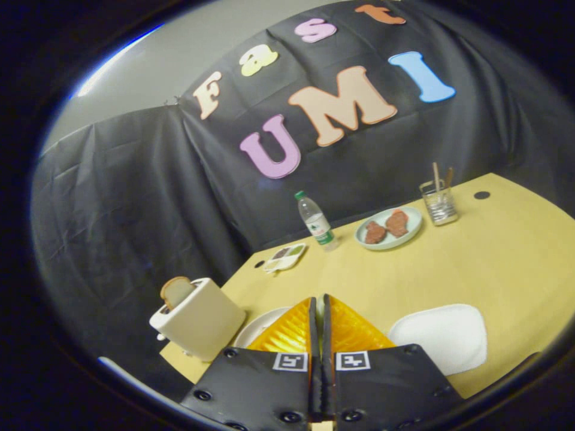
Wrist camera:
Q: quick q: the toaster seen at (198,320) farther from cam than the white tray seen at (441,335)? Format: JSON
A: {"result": true}
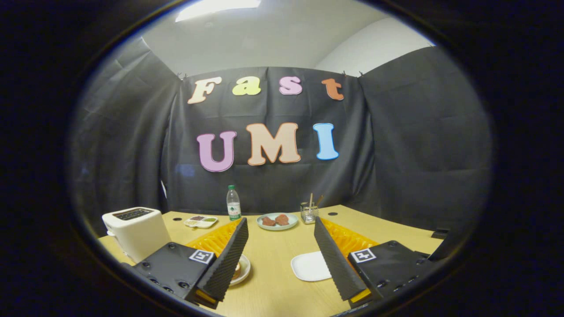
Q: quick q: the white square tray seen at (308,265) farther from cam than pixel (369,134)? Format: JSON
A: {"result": false}
